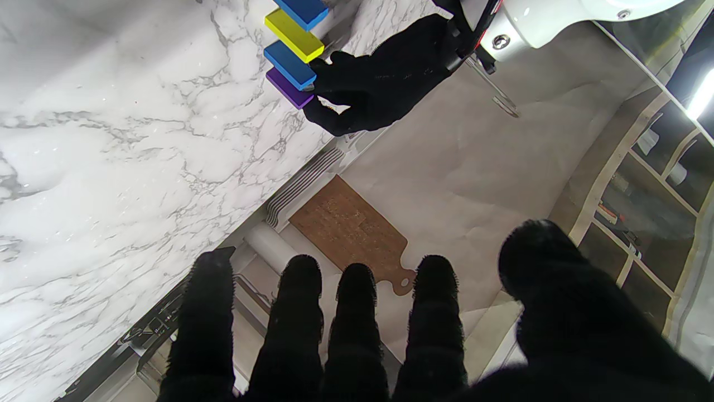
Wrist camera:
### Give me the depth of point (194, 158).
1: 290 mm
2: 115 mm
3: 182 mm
1: 290 mm

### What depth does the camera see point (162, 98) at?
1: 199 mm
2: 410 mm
1: 199 mm

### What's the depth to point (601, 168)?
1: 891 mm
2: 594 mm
1: 891 mm

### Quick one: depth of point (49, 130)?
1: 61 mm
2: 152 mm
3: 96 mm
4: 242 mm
2: 152 mm

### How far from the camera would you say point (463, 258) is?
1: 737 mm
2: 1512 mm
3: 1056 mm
1: 737 mm

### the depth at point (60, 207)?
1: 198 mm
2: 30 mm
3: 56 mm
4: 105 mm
1: 198 mm

